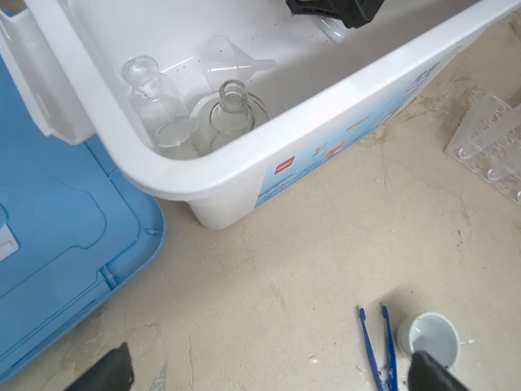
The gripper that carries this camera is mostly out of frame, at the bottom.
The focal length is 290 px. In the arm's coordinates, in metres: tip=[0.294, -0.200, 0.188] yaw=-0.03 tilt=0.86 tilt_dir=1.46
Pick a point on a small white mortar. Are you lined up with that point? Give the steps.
Small white mortar: at (433, 339)
Going straight down, the gripper lands at: (247, 346)
Gap right in the picture ≈ 0.163 m
Gap up in the picture ≈ 0.003 m
Picture right, in the arm's axes = (cos(yaw), sin(yaw)) = (cos(-0.03), sin(-0.03)) = (1.000, -0.030)
Picture up, in the arm's axes = (-sin(yaw), cos(yaw)) = (0.030, 1.000)
Move = gap right × picture right + gap up × picture up = 0.163 × (1.000, -0.030) + 0.003 × (0.030, 1.000) = (0.163, -0.002) m
Goal = tip + move = (0.294, -0.200) + (0.163, -0.002) = (0.457, -0.202) m
Distance to move = √(0.163² + (-0.002)²) = 0.163 m
Lined up (within 0.02 m)? 0.163 ≥ 0.02, so no
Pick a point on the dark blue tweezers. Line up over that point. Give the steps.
Dark blue tweezers: at (393, 375)
Going straight down, the gripper lands at: (247, 346)
Gap right in the picture ≈ 0.128 m
Gap up in the picture ≈ -0.024 m
Picture right, in the arm's axes = (cos(yaw), sin(yaw)) = (cos(-0.03), sin(-0.03)) = (1.000, -0.030)
Picture up, in the arm's axes = (-sin(yaw), cos(yaw)) = (0.030, 1.000)
Move = gap right × picture right + gap up × picture up = 0.128 × (1.000, -0.030) + (-0.024) × (0.030, 1.000) = (0.127, -0.028) m
Goal = tip + move = (0.294, -0.200) + (0.127, -0.028) = (0.421, -0.228) m
Distance to move = √(0.127² + (-0.028)²) = 0.130 m
Lined up already (within 0.02 m)? 0.130 ≥ 0.02, so no
